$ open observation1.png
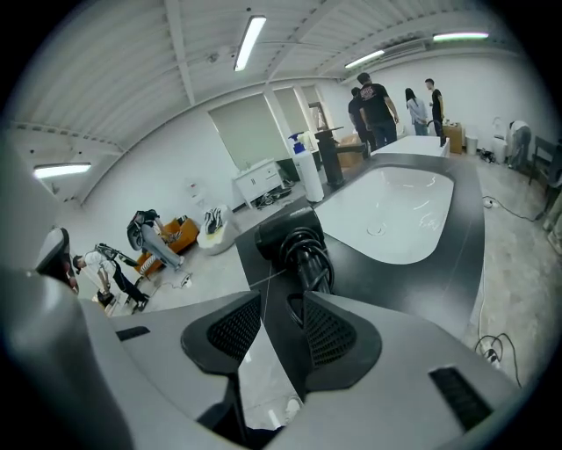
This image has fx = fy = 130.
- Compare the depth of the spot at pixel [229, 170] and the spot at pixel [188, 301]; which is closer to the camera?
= spot at pixel [188, 301]
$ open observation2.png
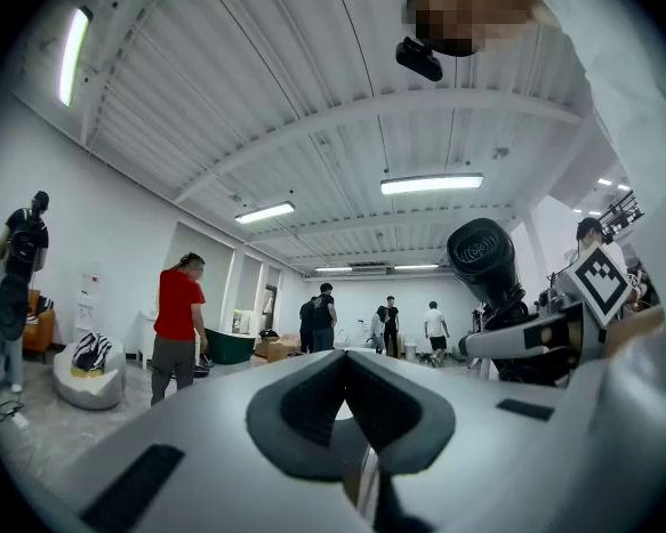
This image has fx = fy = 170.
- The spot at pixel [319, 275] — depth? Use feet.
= 17.7
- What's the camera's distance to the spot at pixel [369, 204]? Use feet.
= 8.6
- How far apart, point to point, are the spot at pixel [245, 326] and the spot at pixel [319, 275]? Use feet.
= 8.6
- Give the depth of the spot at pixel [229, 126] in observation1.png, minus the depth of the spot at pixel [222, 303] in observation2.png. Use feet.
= -3.1
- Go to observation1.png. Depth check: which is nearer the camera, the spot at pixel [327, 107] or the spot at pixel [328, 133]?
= spot at pixel [328, 133]
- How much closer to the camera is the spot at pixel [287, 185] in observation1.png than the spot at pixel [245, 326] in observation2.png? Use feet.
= 3.5
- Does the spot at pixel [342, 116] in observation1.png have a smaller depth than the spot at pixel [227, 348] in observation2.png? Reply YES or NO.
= NO.
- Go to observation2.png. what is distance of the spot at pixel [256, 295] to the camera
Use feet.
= 14.9
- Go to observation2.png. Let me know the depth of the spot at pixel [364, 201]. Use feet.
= 8.4
